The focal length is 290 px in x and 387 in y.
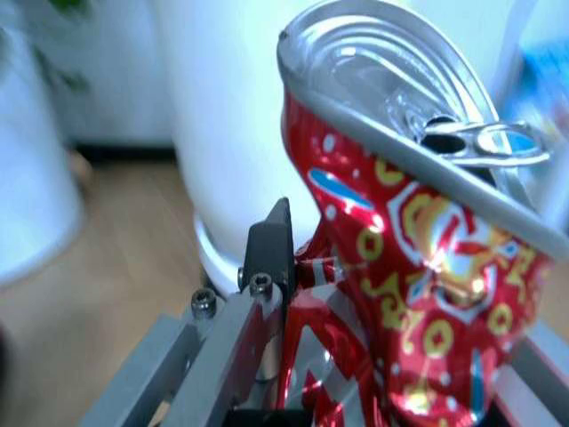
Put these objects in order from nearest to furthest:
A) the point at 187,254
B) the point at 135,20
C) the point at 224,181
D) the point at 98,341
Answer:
the point at 224,181 < the point at 98,341 < the point at 187,254 < the point at 135,20

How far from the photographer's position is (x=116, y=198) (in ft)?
3.005

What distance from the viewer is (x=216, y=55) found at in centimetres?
32.3

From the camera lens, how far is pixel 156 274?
67.0 centimetres

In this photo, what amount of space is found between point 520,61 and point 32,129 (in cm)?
118.8

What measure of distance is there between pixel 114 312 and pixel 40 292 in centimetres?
20.7

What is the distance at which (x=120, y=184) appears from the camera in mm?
978

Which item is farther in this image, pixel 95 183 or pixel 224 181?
pixel 95 183

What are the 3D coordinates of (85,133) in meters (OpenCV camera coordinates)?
(-0.716, -0.226, 1.033)

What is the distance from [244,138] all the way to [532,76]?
78.1cm

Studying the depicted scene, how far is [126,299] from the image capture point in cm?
62.2

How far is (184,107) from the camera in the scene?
1.275 feet

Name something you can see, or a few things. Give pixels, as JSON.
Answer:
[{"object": "crushed red can", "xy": [400, 268]}]

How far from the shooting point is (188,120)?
393 mm

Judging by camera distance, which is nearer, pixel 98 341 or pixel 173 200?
pixel 98 341

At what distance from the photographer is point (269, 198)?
15.00 inches

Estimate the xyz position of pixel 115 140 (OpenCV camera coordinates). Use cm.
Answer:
(-60.8, -20.9, 103.4)

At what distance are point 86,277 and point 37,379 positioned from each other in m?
0.207
